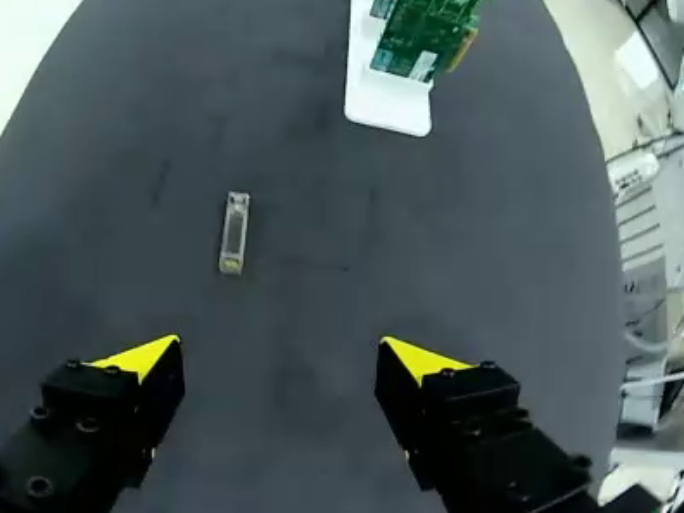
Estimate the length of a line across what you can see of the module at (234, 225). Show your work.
Physical size ≈ 5.9 cm
Edges: (230, 273), (238, 192)
Size in pixels = sqrt((238 - 230)^2 + (273 - 192)^2) = 81 px
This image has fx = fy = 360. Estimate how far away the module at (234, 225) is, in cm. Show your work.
Depth = focal length * physical size / size in pixels = 360 * 5.9 / 81 = 26.2 cm
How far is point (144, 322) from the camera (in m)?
0.23
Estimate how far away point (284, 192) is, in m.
0.28
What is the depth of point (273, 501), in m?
0.19
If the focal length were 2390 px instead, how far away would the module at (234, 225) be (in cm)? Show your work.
Depth = focal length * physical size / size in pixels = 2390 * 5.9 / 81 = 174.1 cm
